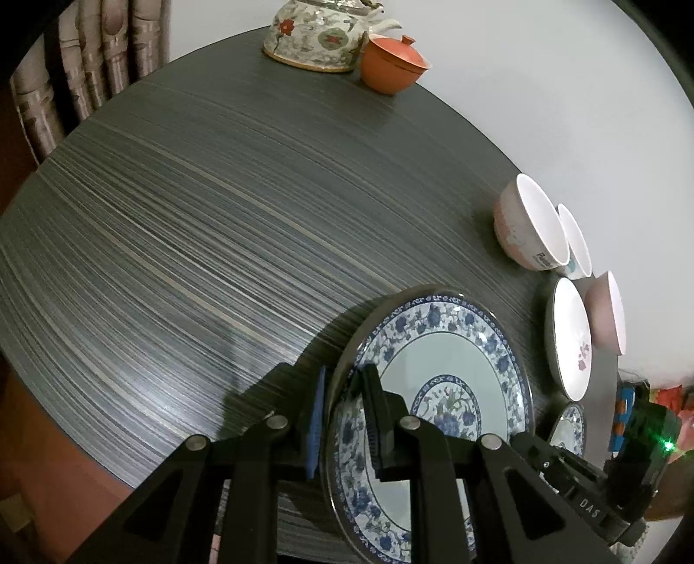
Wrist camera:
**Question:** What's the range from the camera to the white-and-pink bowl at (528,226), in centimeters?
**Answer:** The white-and-pink bowl at (528,226) sits about 19.9 cm away.

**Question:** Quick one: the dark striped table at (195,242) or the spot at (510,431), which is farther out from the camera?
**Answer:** The spot at (510,431) sits farther back.

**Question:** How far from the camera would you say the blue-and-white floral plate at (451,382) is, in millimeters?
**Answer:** Roughly 166 mm.

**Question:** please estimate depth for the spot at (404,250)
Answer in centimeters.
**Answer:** Somewhere near 20.3 cm.

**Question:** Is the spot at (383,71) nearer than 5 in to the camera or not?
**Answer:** No

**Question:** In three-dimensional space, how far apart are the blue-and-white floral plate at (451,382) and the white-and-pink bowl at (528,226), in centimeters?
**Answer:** My estimate is 16.5 cm.

